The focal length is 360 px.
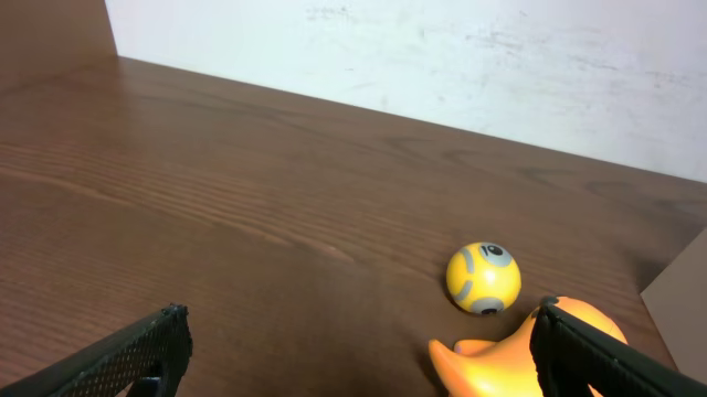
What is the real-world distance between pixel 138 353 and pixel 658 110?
69.5cm

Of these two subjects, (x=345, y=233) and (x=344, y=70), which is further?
(x=344, y=70)

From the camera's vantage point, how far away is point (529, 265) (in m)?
0.361

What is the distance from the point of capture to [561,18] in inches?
19.43

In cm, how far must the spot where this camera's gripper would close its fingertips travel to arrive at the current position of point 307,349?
18.2

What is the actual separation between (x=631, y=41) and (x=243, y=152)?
549mm

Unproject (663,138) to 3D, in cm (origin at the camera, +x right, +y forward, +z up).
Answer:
(47.7, 55.1, 9.4)

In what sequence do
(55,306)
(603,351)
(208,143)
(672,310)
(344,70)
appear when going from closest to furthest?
(603,351), (55,306), (672,310), (208,143), (344,70)

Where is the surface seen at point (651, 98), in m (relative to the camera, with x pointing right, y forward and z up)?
(0.436, 0.524, 0.148)

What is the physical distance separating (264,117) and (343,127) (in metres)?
0.119

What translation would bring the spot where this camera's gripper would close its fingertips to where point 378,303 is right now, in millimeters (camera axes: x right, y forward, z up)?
(20, 203, -54)

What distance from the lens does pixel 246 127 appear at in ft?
1.681

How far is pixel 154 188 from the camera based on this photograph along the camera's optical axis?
0.377m

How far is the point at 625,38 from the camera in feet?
1.606

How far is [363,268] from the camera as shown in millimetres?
327

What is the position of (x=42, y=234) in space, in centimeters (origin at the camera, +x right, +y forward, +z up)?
(-27.2, 30.8, -3.1)

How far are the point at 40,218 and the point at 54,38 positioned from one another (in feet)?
1.292

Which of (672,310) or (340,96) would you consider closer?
(672,310)

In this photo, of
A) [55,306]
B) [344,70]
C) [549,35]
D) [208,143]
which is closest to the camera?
[55,306]

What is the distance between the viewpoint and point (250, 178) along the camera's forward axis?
0.415 m

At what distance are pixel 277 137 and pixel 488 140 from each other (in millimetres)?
338

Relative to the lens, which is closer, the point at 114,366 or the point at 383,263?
the point at 114,366

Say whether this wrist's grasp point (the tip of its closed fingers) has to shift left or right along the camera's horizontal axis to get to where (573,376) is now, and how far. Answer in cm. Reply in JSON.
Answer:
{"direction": "right", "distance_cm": 4.7}

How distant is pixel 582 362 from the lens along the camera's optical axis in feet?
0.236

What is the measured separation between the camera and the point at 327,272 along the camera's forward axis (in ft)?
1.040

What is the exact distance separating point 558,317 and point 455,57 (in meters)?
0.539

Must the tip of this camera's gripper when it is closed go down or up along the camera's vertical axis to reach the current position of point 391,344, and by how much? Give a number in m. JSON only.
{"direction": "down", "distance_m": 0.076}
